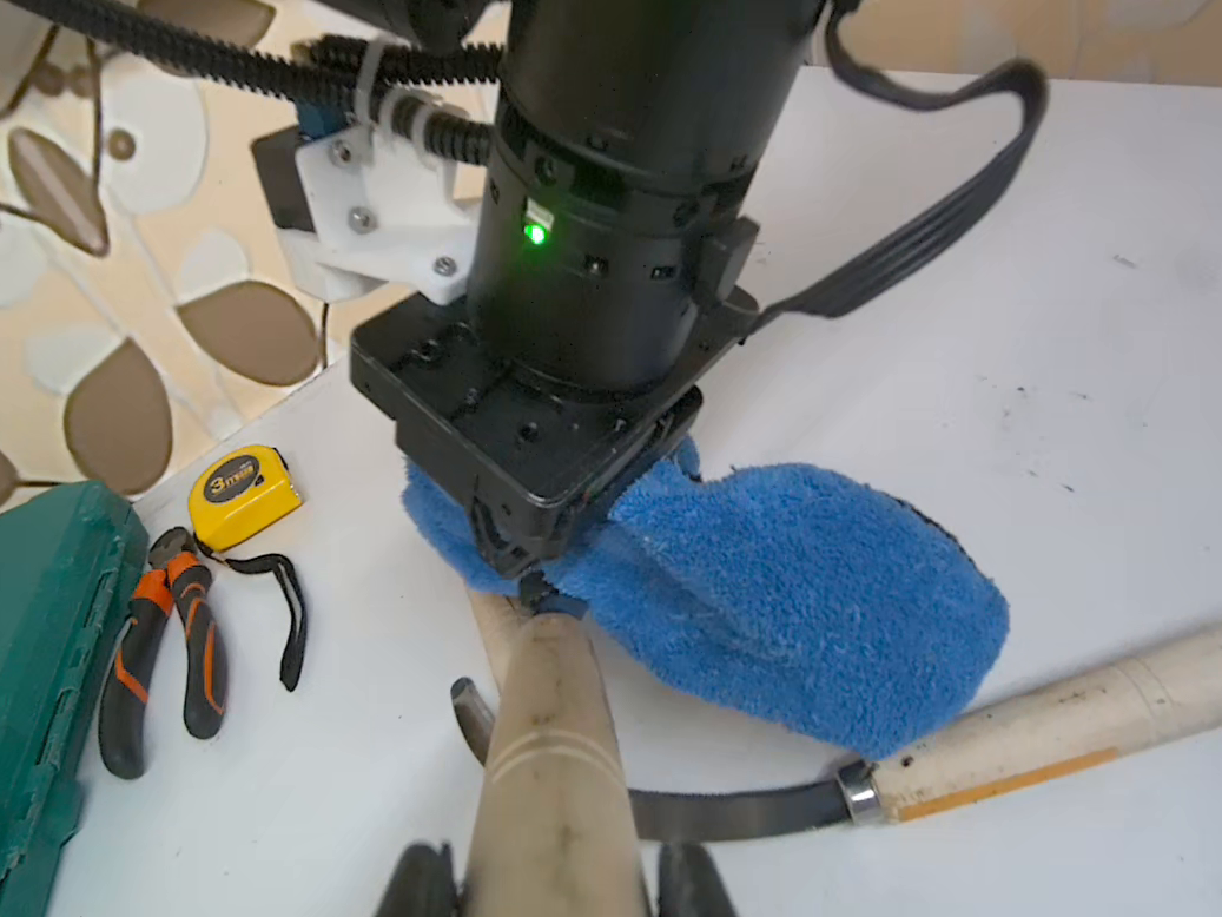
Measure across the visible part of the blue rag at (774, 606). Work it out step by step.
Real size ≈ 6.6 cm
Endpoints: (734, 707), (828, 472)
Apparent size = √((828 − 734)² + (707 − 472)²) = 253 px
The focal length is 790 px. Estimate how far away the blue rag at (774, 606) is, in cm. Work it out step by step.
Depth = focal length × real size / apparent size = 790 × 6.6 / 253 = 20.6 cm
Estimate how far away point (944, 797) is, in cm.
23.0
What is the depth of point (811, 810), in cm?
24.9
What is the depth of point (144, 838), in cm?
32.9
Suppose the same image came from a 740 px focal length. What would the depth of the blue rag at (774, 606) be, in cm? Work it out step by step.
Depth = focal length × real size / apparent size = 740 × 6.6 / 253 = 19.3 cm
